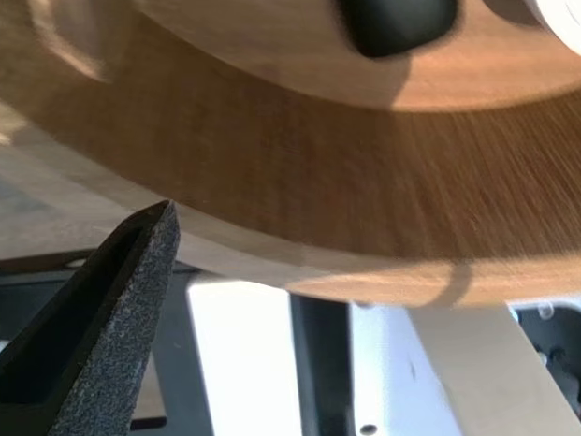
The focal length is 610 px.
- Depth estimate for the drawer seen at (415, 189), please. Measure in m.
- 0.222m
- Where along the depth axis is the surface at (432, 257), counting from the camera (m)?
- 0.194m
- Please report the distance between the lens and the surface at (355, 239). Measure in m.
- 0.196m
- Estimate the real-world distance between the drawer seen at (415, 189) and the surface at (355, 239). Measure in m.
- 0.041m
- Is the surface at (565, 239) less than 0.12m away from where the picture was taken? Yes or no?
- No
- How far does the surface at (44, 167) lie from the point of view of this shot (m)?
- 0.162m
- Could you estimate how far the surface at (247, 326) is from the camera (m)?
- 0.320m
